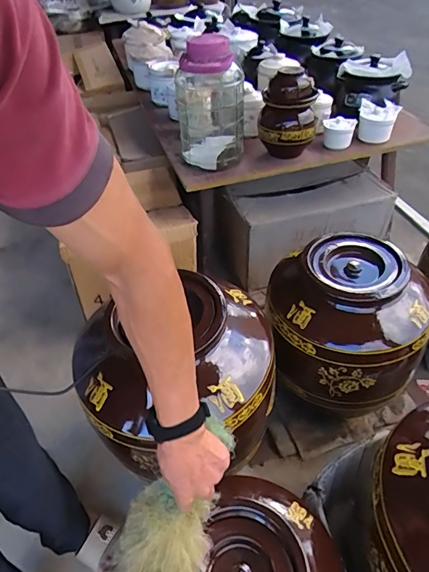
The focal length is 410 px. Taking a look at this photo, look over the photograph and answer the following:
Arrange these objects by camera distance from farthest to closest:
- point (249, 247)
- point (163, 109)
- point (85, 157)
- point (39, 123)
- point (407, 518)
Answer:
point (163, 109)
point (249, 247)
point (407, 518)
point (85, 157)
point (39, 123)

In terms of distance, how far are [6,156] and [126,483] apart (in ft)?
3.414

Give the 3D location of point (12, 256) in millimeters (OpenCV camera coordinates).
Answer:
(-874, -128, 1761)

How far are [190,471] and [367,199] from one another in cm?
126.7

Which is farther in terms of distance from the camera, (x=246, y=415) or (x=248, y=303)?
(x=248, y=303)

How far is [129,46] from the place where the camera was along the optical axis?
6.074ft

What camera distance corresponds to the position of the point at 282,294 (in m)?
1.124

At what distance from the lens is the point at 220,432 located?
1.844 feet

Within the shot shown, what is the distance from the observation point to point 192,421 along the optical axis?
0.484m

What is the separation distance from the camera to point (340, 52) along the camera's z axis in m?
1.481

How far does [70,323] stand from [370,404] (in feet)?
3.505

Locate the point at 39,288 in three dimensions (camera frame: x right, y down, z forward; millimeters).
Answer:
(-704, 10, 1640)

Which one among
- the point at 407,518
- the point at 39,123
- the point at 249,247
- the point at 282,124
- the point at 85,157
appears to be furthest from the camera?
the point at 249,247

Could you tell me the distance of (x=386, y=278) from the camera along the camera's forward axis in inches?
36.35

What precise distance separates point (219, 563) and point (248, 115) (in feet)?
4.032

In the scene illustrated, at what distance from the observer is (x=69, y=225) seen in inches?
12.05

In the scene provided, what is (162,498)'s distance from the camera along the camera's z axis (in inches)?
22.32

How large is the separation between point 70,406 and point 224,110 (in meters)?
0.947

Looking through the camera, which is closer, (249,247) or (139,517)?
(139,517)

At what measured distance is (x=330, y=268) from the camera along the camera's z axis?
1.009 m

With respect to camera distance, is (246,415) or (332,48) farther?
(332,48)

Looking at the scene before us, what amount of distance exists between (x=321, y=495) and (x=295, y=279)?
510mm

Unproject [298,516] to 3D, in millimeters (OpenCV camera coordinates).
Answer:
(145, 397, 702)
